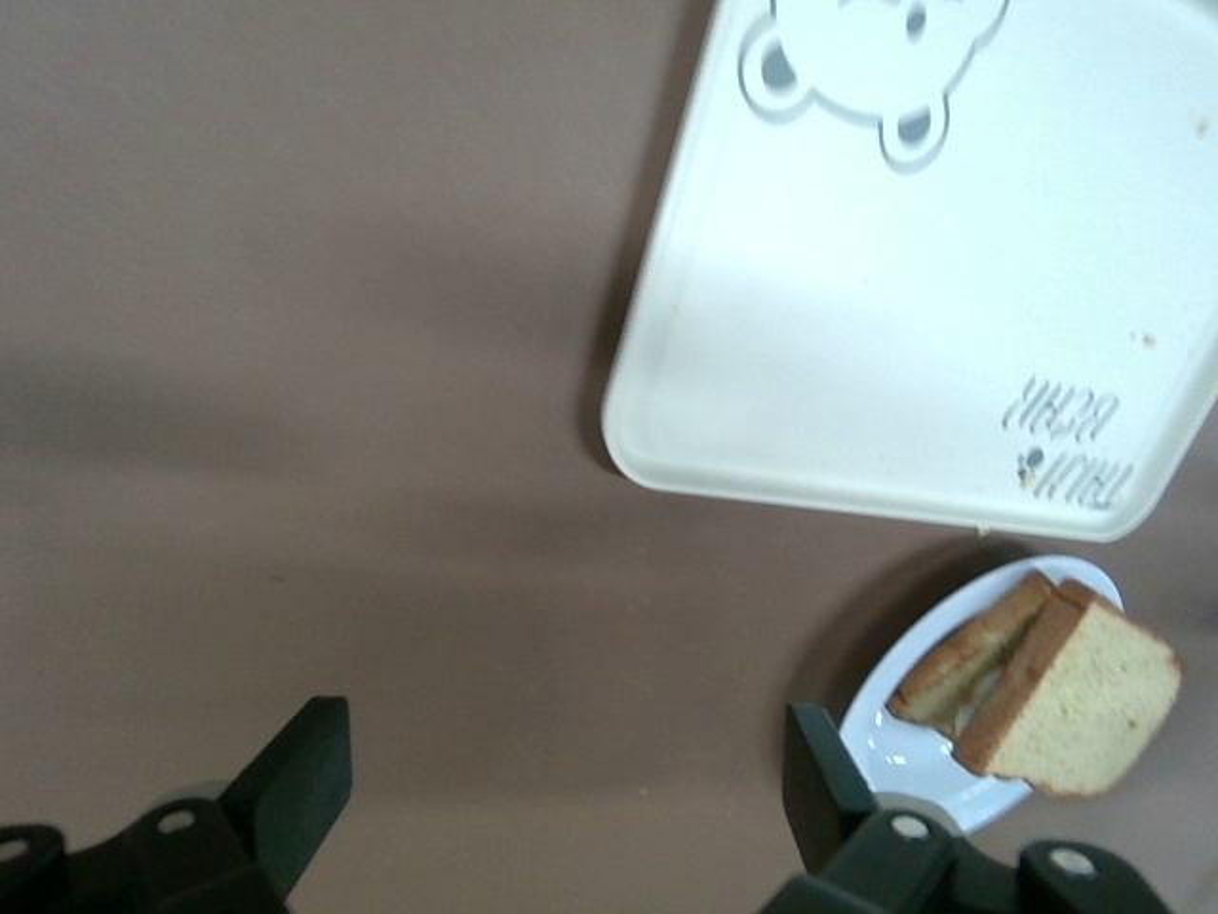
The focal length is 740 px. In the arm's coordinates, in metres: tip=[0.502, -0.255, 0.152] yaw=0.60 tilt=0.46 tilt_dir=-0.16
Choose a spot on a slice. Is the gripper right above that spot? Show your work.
Slice: pixel (1089, 686)
Going straight down, the gripper lands at: (457, 479)
Gap right in the image ≈ 0.315 m
Gap up in the image ≈ -0.147 m
Image right, in the arm's axes = (cos(yaw), sin(yaw)) = (cos(0.60), sin(0.60)) = (0.825, 0.565)
Image up, in the arm's axes = (-sin(yaw), cos(yaw)) = (-0.565, 0.825)
Move = gap right · image right + gap up · image up = 0.315 · (0.825, 0.565) + (-0.147) · (-0.565, 0.825) = (0.343, 0.057) m
New position = tip + move = (0.502, -0.255) + (0.343, 0.057) = (0.845, -0.198) m
Length of the move = √(0.343² + 0.057²) = 0.348 m
Lined up (within 0.02 m)? 0.348 ≥ 0.02, so no
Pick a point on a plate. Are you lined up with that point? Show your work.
Plate: pixel (903, 760)
Going straight down, the gripper lands at: (457, 479)
Gap right in the image ≈ 0.255 m
Gap up in the image ≈ -0.234 m
Image right, in the arm's axes = (cos(yaw), sin(yaw)) = (cos(0.60), sin(0.60)) = (0.825, 0.565)
Image up, in the arm's axes = (-sin(yaw), cos(yaw)) = (-0.565, 0.825)
Move = gap right · image right + gap up · image up = 0.255 · (0.825, 0.565) + (-0.234) · (-0.565, 0.825) = (0.343, -0.049) m
New position = tip + move = (0.502, -0.255) + (0.343, -0.049) = (0.845, -0.304) m
Length of the move = √(0.343² + (-0.049)²) = 0.346 m
Lined up (within 0.02 m)? 0.346 ≥ 0.02, so no
